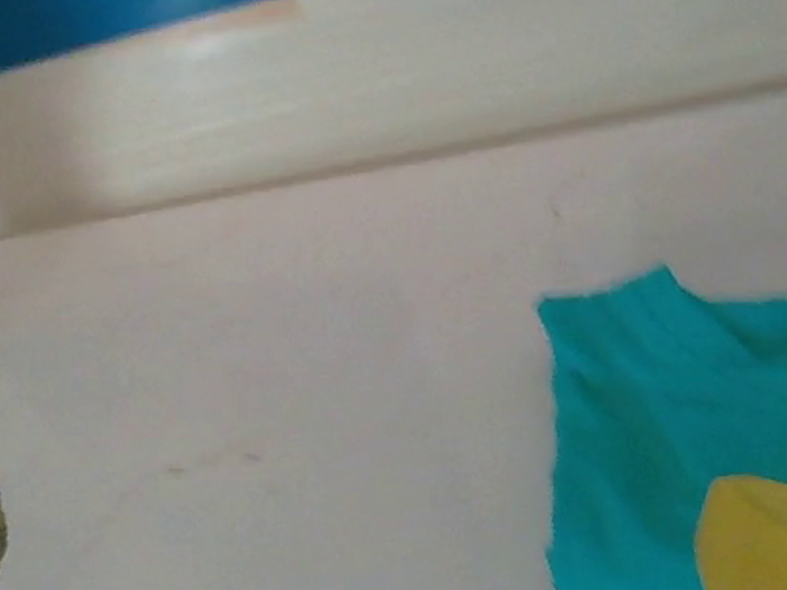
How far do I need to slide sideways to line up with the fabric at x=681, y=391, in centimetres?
13 centimeters to the right
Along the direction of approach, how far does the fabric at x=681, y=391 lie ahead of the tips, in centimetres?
16 centimeters
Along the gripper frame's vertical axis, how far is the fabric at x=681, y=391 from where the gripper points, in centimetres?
11 centimeters down
